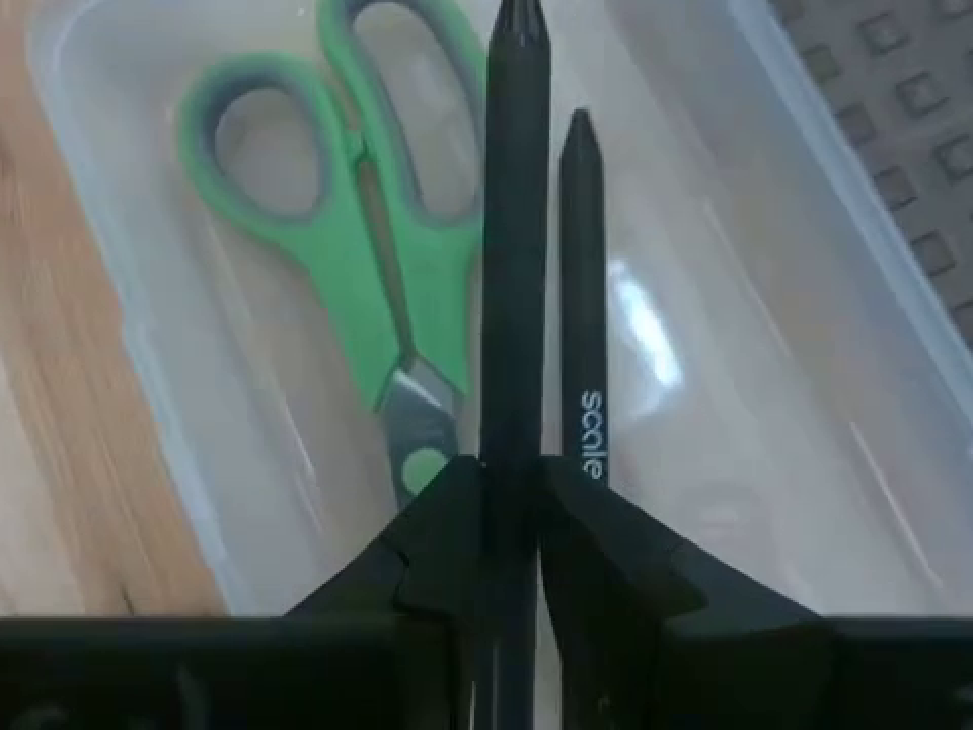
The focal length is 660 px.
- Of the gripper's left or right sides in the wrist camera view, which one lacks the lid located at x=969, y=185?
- left
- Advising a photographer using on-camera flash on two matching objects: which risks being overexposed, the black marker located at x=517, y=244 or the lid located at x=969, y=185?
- the black marker
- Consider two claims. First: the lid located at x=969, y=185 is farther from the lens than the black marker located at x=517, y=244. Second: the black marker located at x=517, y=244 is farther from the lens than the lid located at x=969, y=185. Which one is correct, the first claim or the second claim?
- the first claim
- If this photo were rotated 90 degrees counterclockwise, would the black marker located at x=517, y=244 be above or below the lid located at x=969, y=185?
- below
